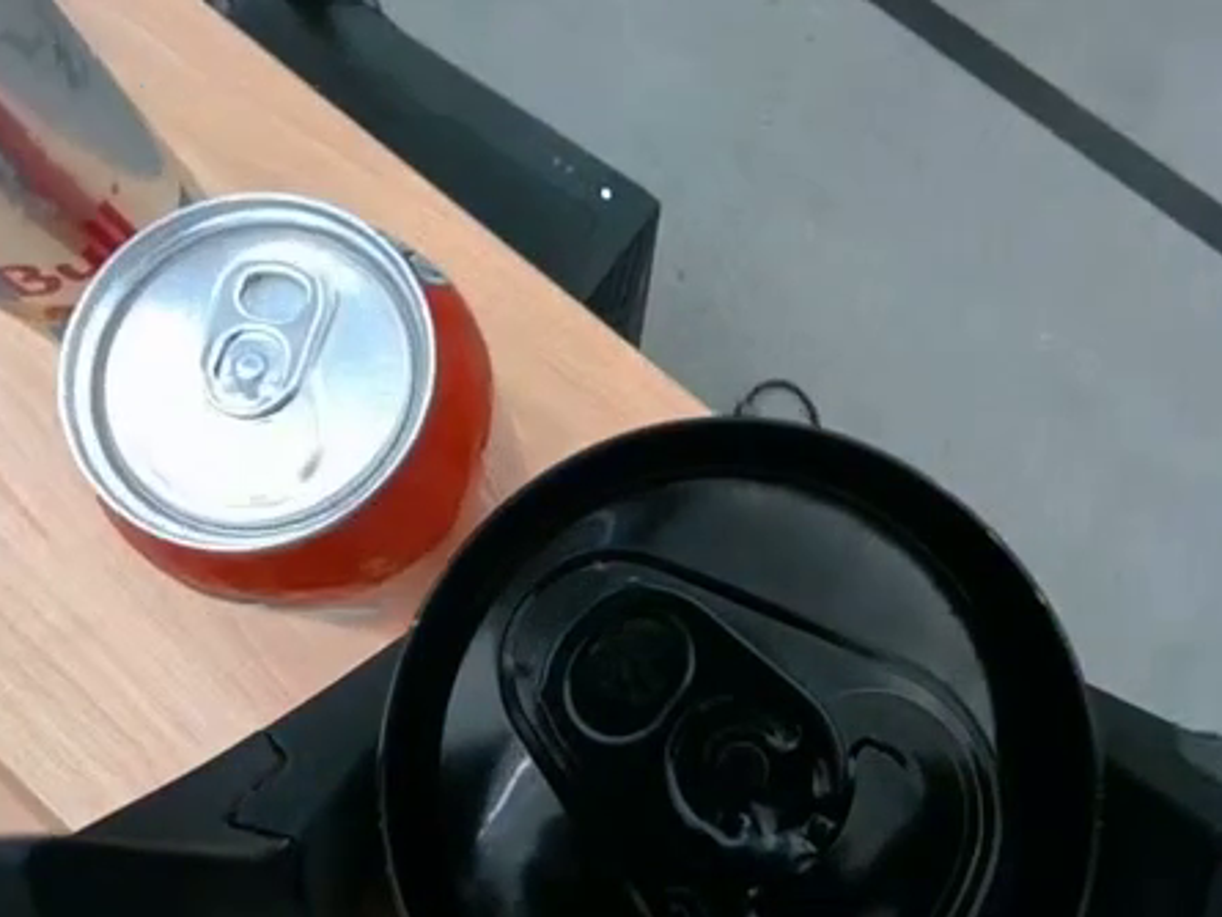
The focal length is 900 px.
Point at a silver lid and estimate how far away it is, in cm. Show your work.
Pixel: (248, 344)
Edges: (61, 373), (432, 373)
Size in the image = 432 - 61 = 371 px
Physical size ≈ 5.5 cm
Distance from the camera = focal length * physical size / size in the image = 900 * 5.5 / 371 = 13.3 cm
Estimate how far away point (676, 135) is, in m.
1.43
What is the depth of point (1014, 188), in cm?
142.2
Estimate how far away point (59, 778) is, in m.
0.23
